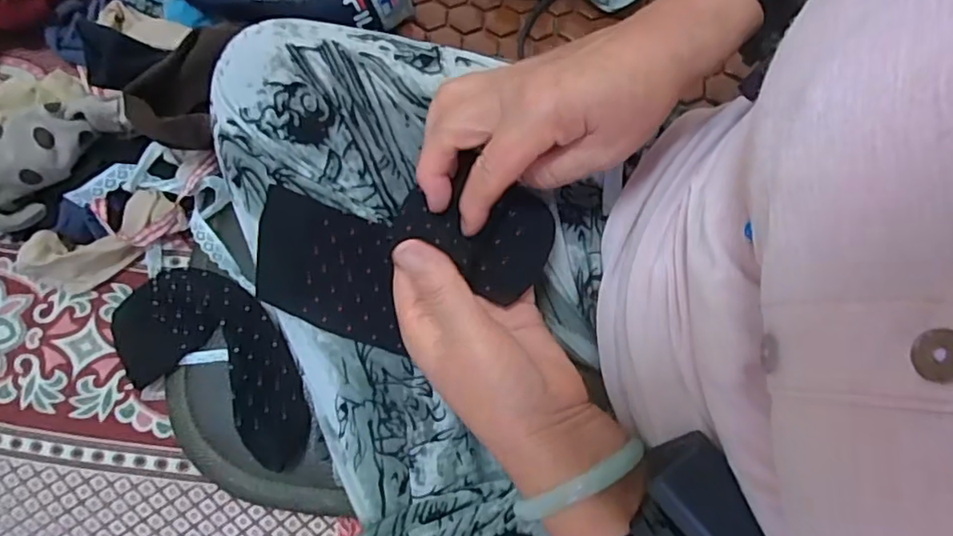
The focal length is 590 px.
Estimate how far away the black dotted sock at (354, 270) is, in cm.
35.4
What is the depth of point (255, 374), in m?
0.40
